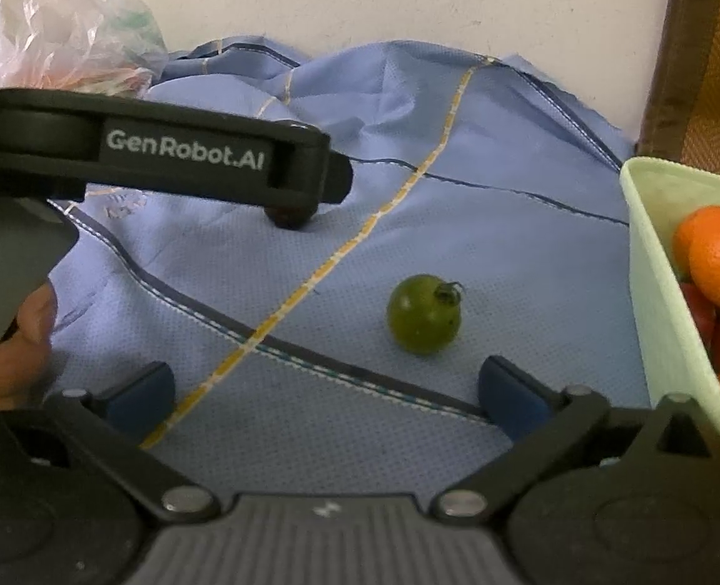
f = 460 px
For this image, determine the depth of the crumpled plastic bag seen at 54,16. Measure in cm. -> 32.3 centimeters
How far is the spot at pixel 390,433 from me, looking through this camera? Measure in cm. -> 14.3 centimeters
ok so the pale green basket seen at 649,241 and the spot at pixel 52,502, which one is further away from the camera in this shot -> the pale green basket seen at 649,241
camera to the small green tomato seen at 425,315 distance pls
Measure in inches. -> 6.1 inches
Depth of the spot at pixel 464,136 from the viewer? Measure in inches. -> 13.0 inches
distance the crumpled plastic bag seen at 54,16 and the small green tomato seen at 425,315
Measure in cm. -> 45.3 centimeters
